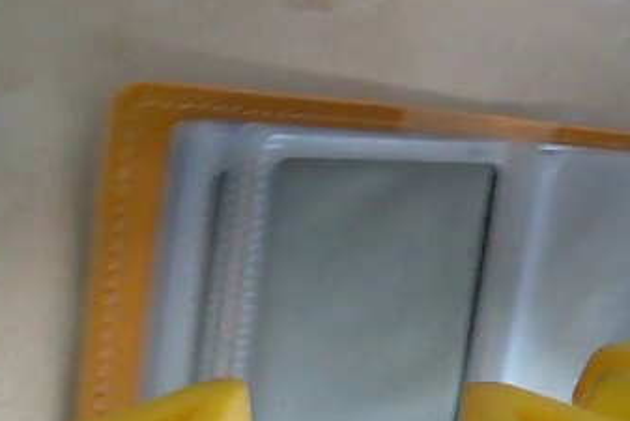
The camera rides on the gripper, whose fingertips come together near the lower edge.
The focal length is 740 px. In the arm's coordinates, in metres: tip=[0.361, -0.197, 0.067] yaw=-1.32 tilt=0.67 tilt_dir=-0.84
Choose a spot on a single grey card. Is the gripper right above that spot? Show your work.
Single grey card: pixel (382, 292)
Spot straight below the gripper: (228, 321)
Error right in the image: about 0.033 m
Error up in the image: about -0.001 m
Image right, in the arm's axes = (cos(yaw), sin(yaw)) = (cos(-1.32), sin(-1.32)) = (0.248, -0.969)
Image up, in the arm's axes = (-sin(yaw), cos(yaw)) = (0.969, 0.248)
Move = error right * image right + error up * image up = 0.033 * (0.248, -0.969) + (-0.001) * (0.969, 0.248) = (0.007, -0.032) m
Target = tip + move = (0.361, -0.197) + (0.007, -0.032) = (0.368, -0.229) m
Distance to move = sqrt(0.007^2 + (-0.032)^2) = 0.033 m
Lined up (within 0.02 m)? 0.033 >= 0.02, so no
